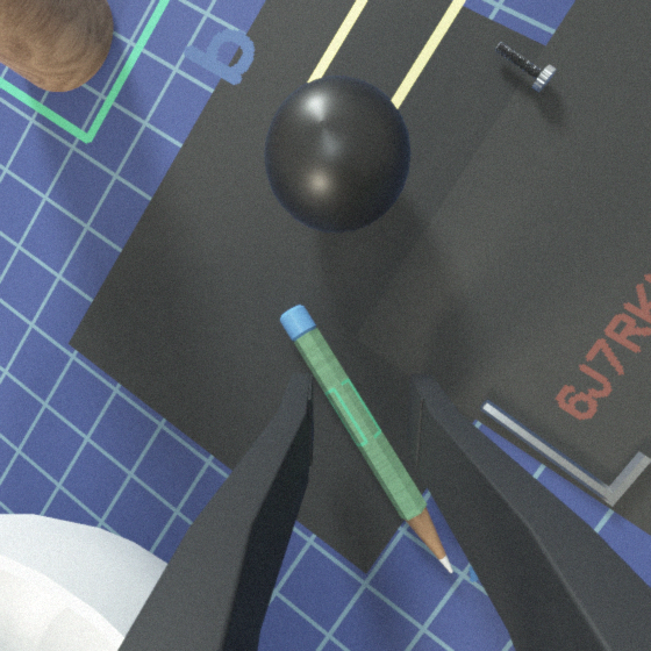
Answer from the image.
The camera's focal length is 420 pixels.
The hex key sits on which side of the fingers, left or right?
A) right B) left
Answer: A) right
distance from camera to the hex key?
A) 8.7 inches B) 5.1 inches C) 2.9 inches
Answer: B) 5.1 inches
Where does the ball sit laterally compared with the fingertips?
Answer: left: 0.3 inches
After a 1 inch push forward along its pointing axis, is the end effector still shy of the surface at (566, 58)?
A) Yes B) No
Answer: A) Yes
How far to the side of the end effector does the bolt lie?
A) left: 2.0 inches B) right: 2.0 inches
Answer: B) right: 2.0 inches
